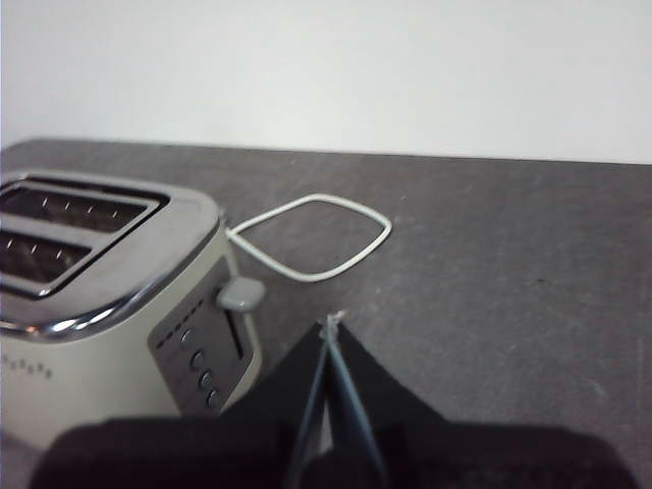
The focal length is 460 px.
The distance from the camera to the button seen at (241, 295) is 31 centimeters.
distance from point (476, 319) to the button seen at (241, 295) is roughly 25 centimeters
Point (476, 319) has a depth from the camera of 45 centimeters.
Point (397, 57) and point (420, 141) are 13 centimeters apart.
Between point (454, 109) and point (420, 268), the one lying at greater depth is point (454, 109).
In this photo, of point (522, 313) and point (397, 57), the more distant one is point (397, 57).
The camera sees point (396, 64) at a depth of 68 centimeters.
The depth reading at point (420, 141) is 74 centimeters.
